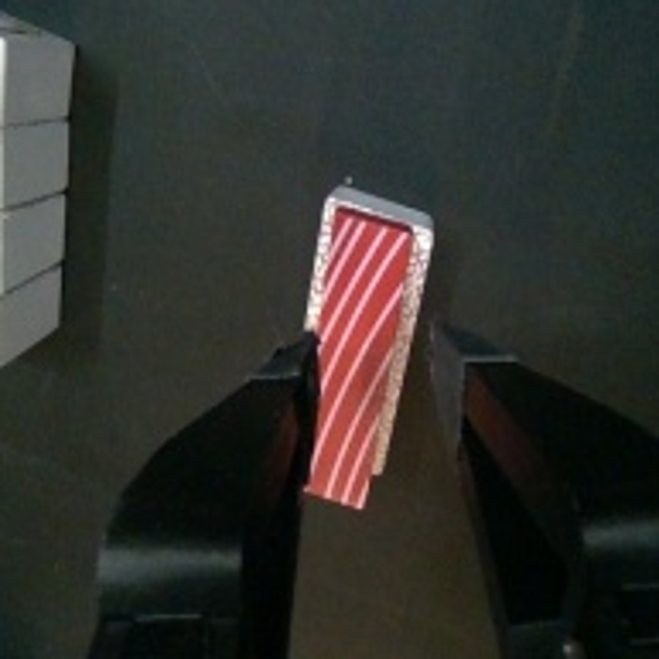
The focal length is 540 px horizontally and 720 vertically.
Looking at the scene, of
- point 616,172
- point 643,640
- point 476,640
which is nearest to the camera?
point 643,640

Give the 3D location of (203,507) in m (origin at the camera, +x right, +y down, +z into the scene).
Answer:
(-0.018, 0.019, 0.078)

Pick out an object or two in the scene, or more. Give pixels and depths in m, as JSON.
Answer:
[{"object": "salmon sushi", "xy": [363, 349], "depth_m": 0.176}]

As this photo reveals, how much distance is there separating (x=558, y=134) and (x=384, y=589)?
152 millimetres

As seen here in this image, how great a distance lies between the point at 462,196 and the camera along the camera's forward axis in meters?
0.186

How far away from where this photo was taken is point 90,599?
0.263m

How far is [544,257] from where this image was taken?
0.185 m

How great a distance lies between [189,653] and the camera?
2.84 inches

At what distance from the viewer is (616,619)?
0.230 ft

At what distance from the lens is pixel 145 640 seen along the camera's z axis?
74mm

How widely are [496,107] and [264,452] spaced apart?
0.131 m

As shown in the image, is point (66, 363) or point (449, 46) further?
point (66, 363)

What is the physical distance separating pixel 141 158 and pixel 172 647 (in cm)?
16.4

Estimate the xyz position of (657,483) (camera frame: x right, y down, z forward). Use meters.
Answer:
(0.046, 0.016, 0.074)

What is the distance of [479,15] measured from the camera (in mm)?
171

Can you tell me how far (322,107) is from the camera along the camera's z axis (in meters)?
0.189

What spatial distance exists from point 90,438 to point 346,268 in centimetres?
14.0

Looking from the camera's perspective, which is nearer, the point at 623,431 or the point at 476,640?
the point at 623,431
